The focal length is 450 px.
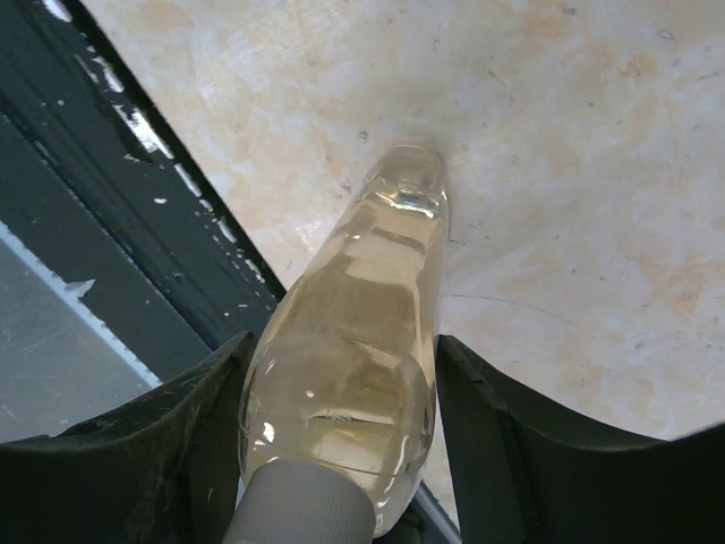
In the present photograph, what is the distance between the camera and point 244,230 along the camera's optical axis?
25.3 cm

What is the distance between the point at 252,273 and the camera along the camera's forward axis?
266mm

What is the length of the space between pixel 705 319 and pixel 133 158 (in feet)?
1.100

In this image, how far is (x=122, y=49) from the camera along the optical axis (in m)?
0.207

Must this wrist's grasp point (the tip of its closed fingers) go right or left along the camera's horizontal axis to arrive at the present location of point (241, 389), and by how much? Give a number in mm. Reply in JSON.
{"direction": "left", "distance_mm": 24}

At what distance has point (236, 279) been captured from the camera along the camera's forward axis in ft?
0.879

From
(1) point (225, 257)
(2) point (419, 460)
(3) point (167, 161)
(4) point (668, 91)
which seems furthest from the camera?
(1) point (225, 257)

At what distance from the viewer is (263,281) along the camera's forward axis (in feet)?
0.881

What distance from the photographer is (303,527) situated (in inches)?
3.20

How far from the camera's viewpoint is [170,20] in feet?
0.654

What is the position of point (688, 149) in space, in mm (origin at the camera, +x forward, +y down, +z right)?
(209, -60, 155)

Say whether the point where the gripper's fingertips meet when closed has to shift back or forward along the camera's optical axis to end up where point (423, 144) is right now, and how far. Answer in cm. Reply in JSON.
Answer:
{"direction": "forward", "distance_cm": 6.9}

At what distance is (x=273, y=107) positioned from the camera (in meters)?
0.215

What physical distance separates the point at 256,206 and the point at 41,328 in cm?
18.4

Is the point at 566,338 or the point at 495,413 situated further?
the point at 566,338

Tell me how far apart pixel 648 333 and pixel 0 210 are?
38.7 cm

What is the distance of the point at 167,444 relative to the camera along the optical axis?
0.064 metres

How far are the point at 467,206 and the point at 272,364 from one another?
16.0cm

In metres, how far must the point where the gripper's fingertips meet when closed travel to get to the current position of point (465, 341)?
0.151

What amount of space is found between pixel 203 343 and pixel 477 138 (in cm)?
21.0

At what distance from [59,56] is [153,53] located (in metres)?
0.046

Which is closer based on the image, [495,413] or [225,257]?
[495,413]

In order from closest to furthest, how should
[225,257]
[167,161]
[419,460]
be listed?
[419,460]
[167,161]
[225,257]

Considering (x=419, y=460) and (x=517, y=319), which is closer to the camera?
(x=419, y=460)

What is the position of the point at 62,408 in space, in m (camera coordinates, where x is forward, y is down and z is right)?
(0.341, 0.103, -0.233)

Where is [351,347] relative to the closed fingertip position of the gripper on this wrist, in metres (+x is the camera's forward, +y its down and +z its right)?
(-0.043, -0.003, 0.001)

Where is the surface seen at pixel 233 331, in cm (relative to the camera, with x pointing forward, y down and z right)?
(28.8, 3.6, -8.3)
